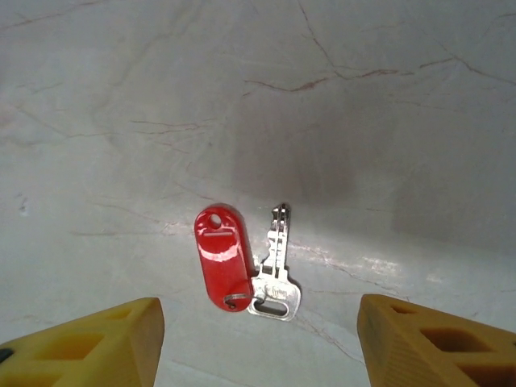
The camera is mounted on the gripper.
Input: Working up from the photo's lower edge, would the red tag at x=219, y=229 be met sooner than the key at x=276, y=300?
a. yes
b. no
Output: b.
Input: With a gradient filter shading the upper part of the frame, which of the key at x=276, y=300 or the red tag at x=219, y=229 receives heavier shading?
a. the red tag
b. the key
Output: a.
